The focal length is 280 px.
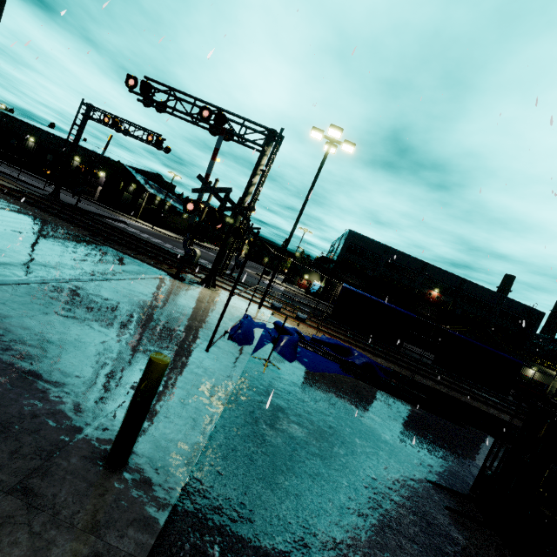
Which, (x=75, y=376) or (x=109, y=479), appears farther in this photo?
(x=75, y=376)

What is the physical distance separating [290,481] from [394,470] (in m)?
2.66

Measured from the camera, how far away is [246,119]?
14133 mm

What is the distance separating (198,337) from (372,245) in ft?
174

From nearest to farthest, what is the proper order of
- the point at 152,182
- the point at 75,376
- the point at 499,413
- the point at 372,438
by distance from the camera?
the point at 75,376
the point at 372,438
the point at 499,413
the point at 152,182

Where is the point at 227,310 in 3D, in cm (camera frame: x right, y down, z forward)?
(-213, 133, 1164)

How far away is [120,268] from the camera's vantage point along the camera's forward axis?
11.9 m

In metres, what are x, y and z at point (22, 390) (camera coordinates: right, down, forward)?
(-3.02, 1.32, 3.28)

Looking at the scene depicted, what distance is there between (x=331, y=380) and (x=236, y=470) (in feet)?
18.9

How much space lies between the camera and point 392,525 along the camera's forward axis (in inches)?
155

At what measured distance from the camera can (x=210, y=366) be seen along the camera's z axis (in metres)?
5.93

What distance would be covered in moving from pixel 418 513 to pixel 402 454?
1793mm

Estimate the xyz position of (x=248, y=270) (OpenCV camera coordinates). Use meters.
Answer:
(-5.29, -1.46, 49.09)

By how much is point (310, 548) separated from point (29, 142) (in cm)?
6989

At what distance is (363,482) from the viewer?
4.57 m

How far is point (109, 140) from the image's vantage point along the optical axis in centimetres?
2606

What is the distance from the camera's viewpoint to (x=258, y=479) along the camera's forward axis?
3.70 m

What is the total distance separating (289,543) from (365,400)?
6.07m

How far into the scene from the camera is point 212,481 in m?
3.36

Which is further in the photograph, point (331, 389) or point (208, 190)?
point (208, 190)

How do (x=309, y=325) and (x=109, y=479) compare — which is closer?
(x=109, y=479)

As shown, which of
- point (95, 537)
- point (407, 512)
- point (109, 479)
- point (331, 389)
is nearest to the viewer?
point (95, 537)

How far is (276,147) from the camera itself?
14.2 metres
